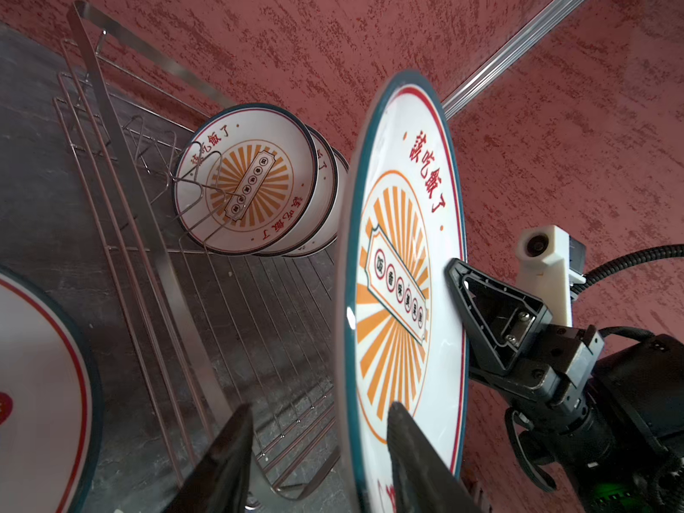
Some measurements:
What's the length of the vector from pixel <340, 304> to pixel <640, 482>? Use centimeters. Round it. Spell it out. twenty-nine centimetres
Camera-to-pixel <480, 474> range? Use centimeters. Round it. Spell it out. sixty-five centimetres
What depth does the camera see pixel <340, 304> at? Use centimeters. Round it. Spell it out. eight centimetres
Please compute the straight-line distance between pixel <529, 482> and pixel <572, 115>. Use centimeters. Round it. Spell it out. seventy-four centimetres
What's the distance to pixel <640, 482> from the camera position? Use centimeters. Round it. Spell it out. twenty-two centimetres
